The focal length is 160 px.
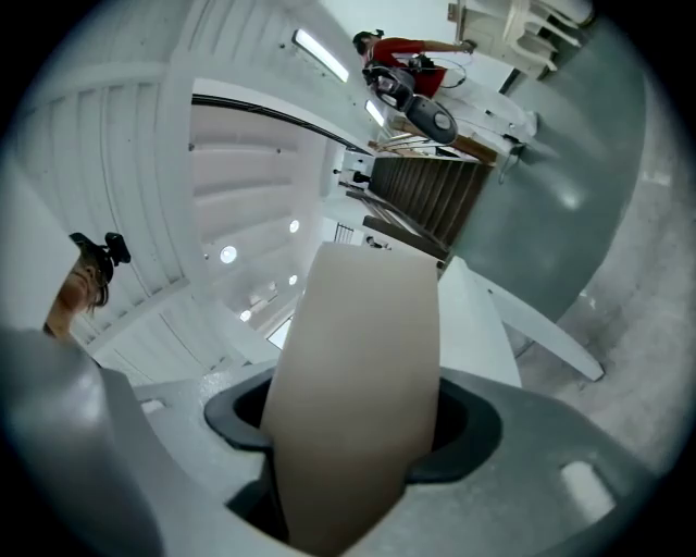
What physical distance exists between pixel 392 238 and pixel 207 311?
2.680 metres

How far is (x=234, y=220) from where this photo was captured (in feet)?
16.930

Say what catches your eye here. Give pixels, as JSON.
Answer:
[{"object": "sheet", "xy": [359, 371]}]

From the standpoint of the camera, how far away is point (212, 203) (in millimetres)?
4115

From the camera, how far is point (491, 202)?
1.280m

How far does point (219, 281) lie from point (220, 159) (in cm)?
424.8

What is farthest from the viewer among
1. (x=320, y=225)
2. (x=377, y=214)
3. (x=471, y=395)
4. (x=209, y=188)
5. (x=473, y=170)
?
(x=320, y=225)

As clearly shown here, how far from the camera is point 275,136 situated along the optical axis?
477.8 centimetres

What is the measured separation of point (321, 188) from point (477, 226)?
7.027 meters

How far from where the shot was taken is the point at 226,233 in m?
5.079

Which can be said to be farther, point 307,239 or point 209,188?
point 307,239

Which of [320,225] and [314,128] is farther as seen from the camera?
[320,225]

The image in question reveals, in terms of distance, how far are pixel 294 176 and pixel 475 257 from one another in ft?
26.335

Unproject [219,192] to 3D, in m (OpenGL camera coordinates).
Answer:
(-4.306, 2.874, -4.161)

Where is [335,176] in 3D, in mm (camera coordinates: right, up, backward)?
(-708, 4912, -7083)

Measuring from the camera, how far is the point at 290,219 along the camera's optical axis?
781.5 cm

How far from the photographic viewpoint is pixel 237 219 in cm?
525.7

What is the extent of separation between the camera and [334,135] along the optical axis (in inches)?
145.51
